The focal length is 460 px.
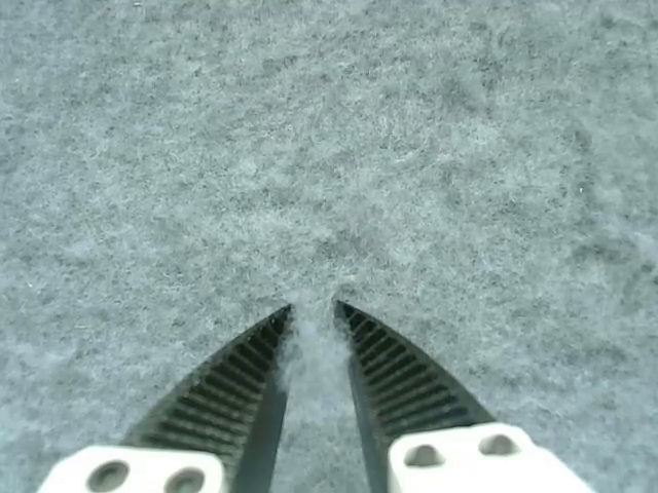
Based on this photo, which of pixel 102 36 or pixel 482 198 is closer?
pixel 482 198

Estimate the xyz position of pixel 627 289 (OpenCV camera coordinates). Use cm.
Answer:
(10.0, 1.4, 15.6)

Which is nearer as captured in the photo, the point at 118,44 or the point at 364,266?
the point at 364,266

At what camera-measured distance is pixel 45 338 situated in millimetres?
158

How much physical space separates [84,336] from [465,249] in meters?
0.133

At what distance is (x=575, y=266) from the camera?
0.158 m

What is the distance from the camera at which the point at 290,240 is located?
0.164 metres

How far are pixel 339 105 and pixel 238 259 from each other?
0.070m

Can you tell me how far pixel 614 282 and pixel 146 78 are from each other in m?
0.187

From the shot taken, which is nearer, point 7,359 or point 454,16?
point 7,359

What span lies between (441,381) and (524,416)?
0.067 meters

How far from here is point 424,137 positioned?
17.2cm

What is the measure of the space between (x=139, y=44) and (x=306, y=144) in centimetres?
8.2

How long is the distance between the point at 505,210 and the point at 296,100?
3.44 inches

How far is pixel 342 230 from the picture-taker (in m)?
0.164

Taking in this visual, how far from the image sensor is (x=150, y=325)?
0.158 m

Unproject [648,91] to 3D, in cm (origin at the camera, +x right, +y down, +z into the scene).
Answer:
(12.0, -5.8, 17.4)

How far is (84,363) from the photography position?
6.11 inches

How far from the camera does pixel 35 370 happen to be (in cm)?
15.5

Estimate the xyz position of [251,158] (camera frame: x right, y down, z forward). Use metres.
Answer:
(-0.029, -0.033, 0.173)

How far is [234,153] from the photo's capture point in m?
0.173
